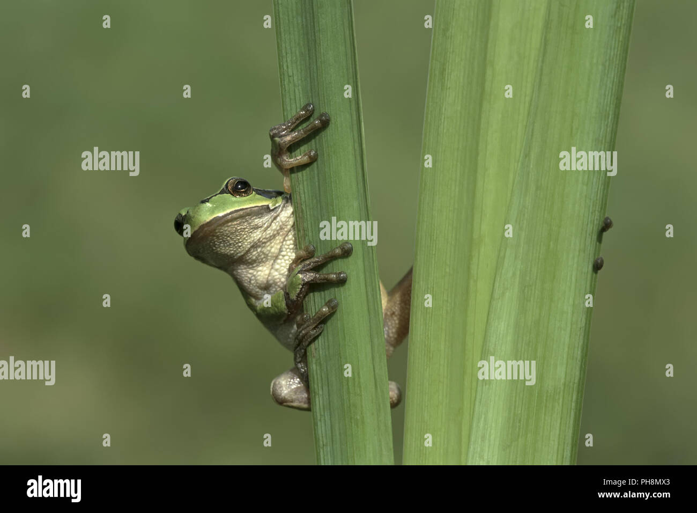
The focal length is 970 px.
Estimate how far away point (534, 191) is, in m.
0.08
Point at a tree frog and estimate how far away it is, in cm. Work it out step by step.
Location: (279, 260)
Edge pixels: (235, 178), (392, 405)
Size in pixels = √((392 − 235)² + (405 − 178)²) = 276 px
True size ≈ 3.7 cm
Distance from the camera = focal length × true size / size in pixels = 970 × 3.7 / 276 = 13.0 cm
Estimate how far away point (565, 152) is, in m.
0.08
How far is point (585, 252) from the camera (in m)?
0.08
